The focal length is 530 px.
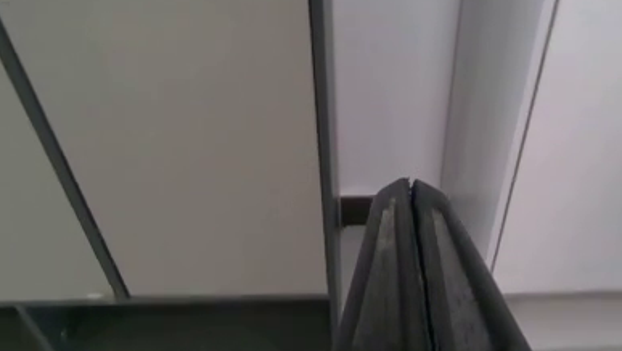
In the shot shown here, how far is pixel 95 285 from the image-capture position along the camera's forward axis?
0.574m

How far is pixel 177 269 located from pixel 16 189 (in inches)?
6.35

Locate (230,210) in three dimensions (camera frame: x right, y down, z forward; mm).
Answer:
(-75, 34, 507)

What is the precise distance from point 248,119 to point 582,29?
0.271 metres

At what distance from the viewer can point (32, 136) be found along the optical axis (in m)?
0.467

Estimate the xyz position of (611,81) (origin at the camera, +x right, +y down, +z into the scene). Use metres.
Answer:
(0.244, -0.077, 0.409)

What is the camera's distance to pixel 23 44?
1.378ft

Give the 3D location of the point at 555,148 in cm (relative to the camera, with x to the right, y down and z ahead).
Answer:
(21.7, -2.4, 44.9)

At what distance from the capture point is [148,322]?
678 millimetres

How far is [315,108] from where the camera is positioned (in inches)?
17.31

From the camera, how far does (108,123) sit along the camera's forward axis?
1.498 ft

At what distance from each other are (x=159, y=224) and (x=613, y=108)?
1.388ft

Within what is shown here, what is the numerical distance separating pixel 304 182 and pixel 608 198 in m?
0.293

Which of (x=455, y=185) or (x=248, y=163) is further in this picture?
(x=455, y=185)

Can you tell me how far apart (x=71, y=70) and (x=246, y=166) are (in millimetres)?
152

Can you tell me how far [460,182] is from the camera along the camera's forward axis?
2.129ft

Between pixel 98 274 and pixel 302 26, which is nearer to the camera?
pixel 302 26

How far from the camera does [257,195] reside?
496mm

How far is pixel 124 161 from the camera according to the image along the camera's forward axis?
1.572 ft

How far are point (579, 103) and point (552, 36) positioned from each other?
68mm

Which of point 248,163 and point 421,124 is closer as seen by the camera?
point 248,163
